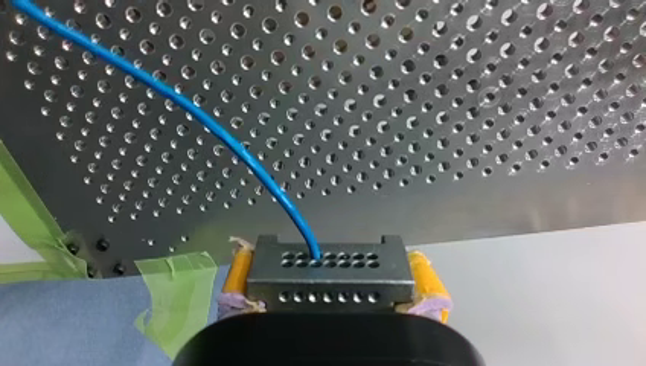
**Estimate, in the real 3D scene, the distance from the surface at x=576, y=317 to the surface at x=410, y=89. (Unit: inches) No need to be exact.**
The surface at x=576, y=317 and the surface at x=410, y=89 are 12 in apart.

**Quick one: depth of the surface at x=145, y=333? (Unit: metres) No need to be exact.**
The camera sees the surface at x=145, y=333 at a depth of 0.40 m.

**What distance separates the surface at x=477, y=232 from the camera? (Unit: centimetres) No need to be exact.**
From where the picture was taken, the surface at x=477, y=232 is about 37 cm away.

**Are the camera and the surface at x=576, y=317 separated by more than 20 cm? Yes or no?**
Yes.

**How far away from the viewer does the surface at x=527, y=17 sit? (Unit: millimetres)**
In camera coordinates, the surface at x=527, y=17 has a depth of 270 mm.

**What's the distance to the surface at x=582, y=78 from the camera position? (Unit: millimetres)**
The estimated depth of the surface at x=582, y=78 from the camera is 291 mm.

